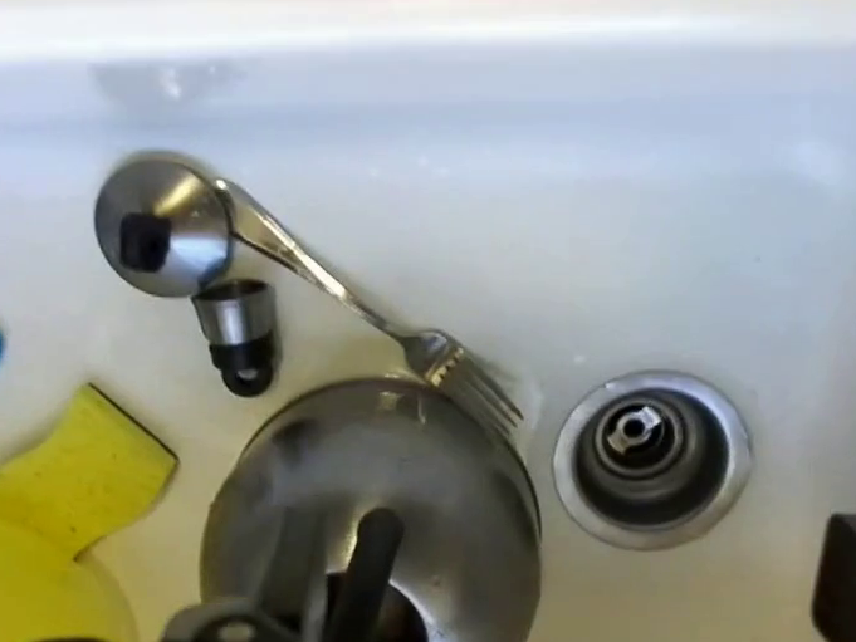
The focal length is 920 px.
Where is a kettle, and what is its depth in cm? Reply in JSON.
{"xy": [373, 450], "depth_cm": 45.2}
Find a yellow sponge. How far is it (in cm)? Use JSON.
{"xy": [78, 488], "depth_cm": 54.6}
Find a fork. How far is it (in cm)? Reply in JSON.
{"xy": [441, 359], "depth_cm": 51.0}
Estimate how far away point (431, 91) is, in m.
0.455
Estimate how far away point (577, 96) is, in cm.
44.9
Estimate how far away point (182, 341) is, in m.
0.530
